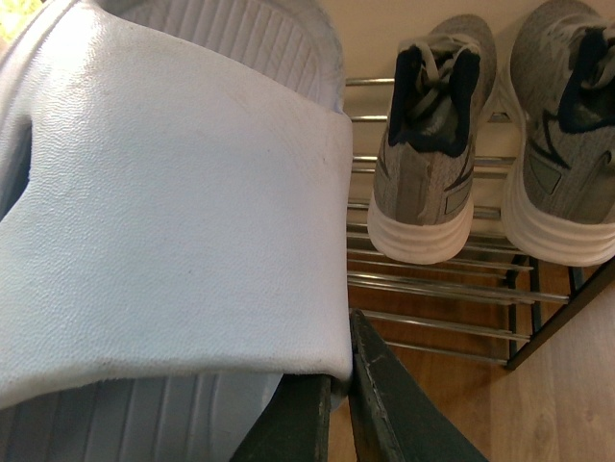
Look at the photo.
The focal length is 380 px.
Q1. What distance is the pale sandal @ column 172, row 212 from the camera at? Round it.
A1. approx. 7 centimetres

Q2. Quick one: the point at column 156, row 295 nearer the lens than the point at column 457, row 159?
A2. yes

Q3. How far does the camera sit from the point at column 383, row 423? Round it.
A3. approx. 6 centimetres

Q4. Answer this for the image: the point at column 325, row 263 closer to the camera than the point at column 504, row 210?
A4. yes

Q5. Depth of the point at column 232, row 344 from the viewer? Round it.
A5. approx. 6 centimetres

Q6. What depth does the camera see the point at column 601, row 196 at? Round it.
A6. approx. 22 centimetres

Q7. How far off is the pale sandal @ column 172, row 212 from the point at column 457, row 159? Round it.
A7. approx. 23 centimetres

